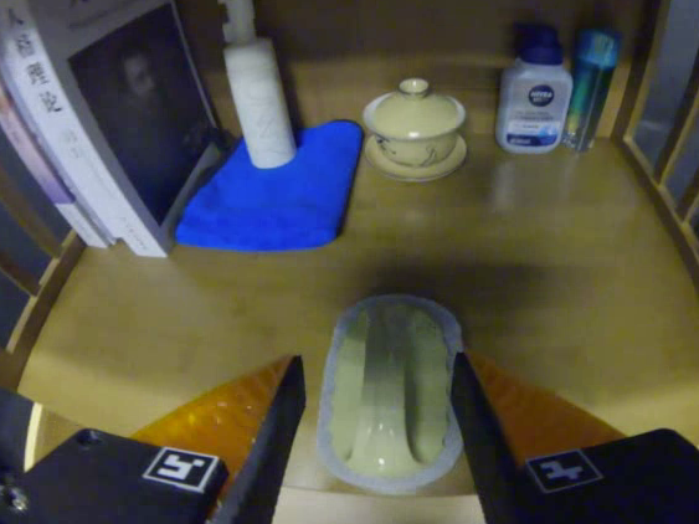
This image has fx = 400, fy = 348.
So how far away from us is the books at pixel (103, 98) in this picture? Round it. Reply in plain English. Its depth is about 0.22 metres.
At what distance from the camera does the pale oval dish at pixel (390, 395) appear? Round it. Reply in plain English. Close to 0.17 metres.
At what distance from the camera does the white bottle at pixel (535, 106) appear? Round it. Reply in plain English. It's roughly 0.29 metres from the lens.
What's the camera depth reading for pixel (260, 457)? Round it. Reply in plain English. It's roughly 0.09 metres from the lens.
